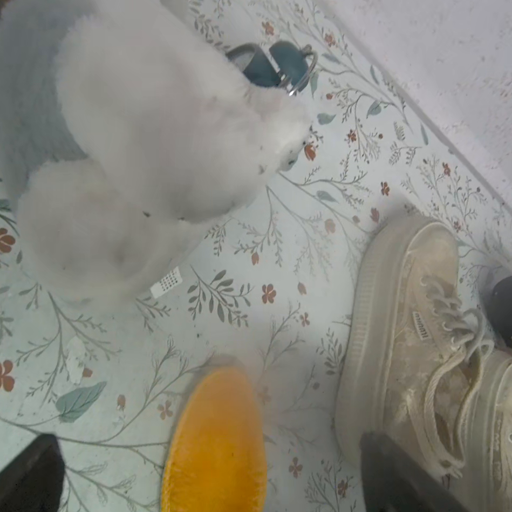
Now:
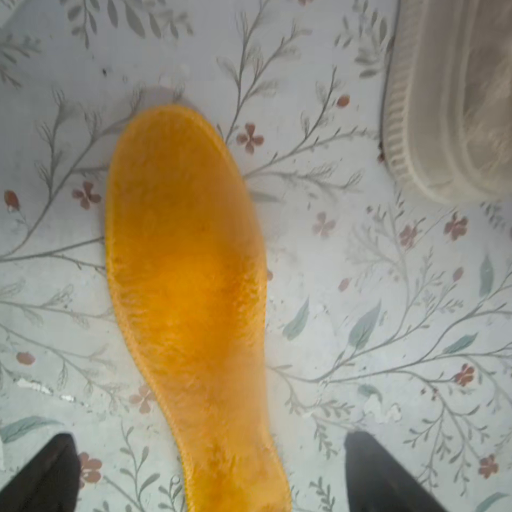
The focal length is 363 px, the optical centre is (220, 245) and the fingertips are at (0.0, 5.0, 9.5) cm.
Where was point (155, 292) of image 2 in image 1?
[193, 496]
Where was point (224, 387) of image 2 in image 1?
out of view
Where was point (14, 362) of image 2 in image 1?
out of view
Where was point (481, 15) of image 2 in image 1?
[392, 372]
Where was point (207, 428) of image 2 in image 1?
out of view
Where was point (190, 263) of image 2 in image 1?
[218, 478]
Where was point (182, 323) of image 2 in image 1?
out of view
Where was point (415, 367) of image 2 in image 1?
out of view
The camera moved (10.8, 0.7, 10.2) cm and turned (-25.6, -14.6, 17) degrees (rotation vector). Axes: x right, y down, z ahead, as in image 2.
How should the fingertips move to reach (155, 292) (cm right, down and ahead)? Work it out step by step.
In image 1: (193, 496)
Lens distortion: small
Without the rotation = (193, 496) rotated by (25.6, 14.6, -17) degrees = (326, 293)
Shift in x = 326 - 155 = 171 px
Pixels from centre = 326 - 220 = 106 px
Depth = (focal length · move right - pixels from centre · move ahead) / shift = (363 · 10.8 - 106 · 10.2) / 171 = (3920.4 - 1081.2) / 171 = 2839.2 / 171 = 16.6 cm
Right of the camera ≈ -3.0 cm
Down from the camera ≈ 2.0 cm
Offset = (right, down, depth) - fingertips = (-3.0, 2.0, 16.6) - (0.0, 5.0, 9.5) = (-3.0, -3.0, 7.1) cm
Between the fingers? no
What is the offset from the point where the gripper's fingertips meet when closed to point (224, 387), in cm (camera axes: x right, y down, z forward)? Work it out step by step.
In image 1: out of view, so can't triangulate
Estimated depth ≈ 18.1 cm
Right of the camera ≈ 0.2 cm
Down from the camera ≈ 6.6 cm
Offset = (right, down, depth) - fingertips = (0.2, 6.6, 18.1) - (0.0, 5.0, 9.5) = (0.2, 1.6, 8.6) cm
Between the fingers? no
